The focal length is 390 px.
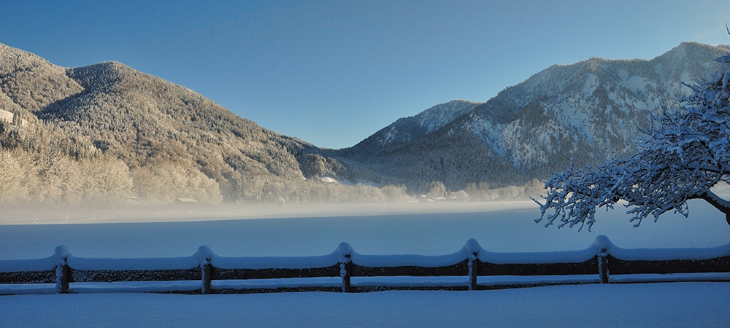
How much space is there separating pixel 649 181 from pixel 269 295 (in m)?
8.47

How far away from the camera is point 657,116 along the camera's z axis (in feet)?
32.6

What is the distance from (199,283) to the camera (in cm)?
732

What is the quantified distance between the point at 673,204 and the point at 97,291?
12013 millimetres

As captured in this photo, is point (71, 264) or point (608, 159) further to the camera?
point (608, 159)

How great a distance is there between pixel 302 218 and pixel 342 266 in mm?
52168

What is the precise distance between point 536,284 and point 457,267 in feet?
5.42

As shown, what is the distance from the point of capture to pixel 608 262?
7145 mm

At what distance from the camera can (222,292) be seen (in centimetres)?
709

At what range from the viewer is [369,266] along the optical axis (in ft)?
22.7

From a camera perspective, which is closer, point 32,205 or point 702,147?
point 702,147

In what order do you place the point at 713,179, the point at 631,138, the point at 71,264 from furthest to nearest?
1. the point at 631,138
2. the point at 713,179
3. the point at 71,264

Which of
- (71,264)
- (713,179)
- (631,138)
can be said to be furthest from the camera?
(631,138)

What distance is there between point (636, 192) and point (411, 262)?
6.25 meters

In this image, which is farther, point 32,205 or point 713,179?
point 32,205

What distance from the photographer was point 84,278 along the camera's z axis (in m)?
6.96

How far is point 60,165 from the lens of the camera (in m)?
75.3

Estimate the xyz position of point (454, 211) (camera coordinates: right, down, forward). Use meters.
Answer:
(17.34, 9.13, 76.00)

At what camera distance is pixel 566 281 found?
7.34 metres

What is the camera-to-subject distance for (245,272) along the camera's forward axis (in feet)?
22.5

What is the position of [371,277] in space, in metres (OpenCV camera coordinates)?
(0.11, 2.10, 7.25)

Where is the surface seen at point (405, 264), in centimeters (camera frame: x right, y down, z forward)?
(71, 176, 686)

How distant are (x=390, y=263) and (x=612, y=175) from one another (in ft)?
20.3
